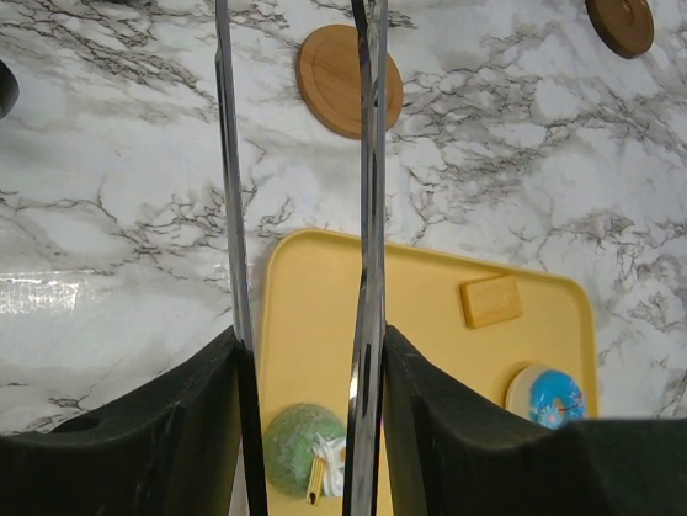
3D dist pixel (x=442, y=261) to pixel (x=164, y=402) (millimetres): 310
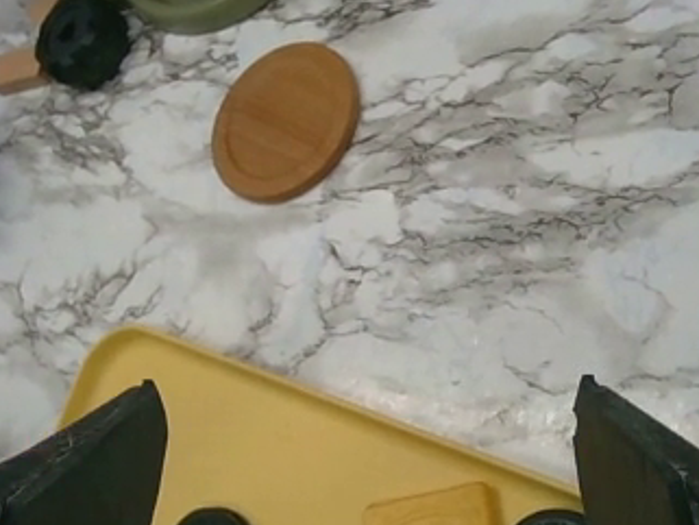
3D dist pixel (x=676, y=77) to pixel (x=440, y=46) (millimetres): 119
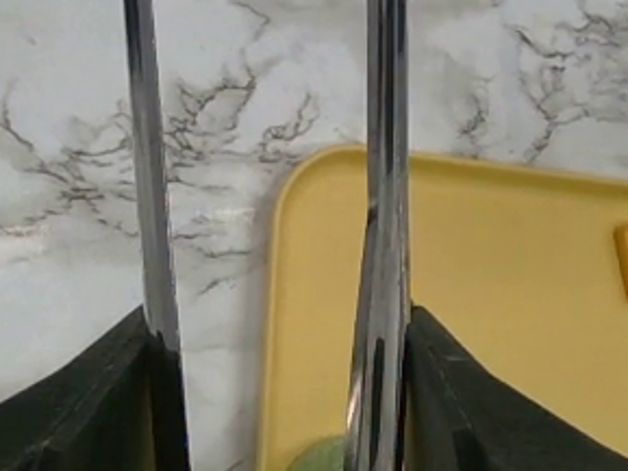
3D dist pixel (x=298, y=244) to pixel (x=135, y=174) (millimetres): 68
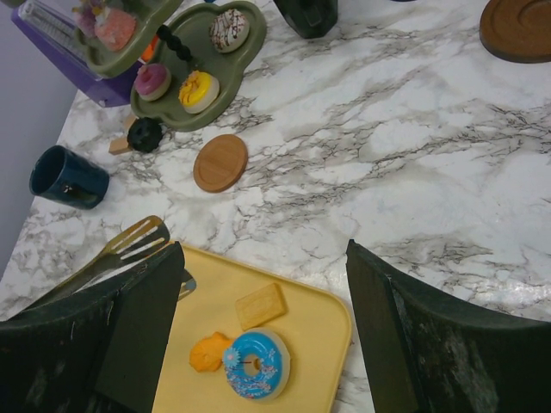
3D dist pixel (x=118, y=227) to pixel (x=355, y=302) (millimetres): 501
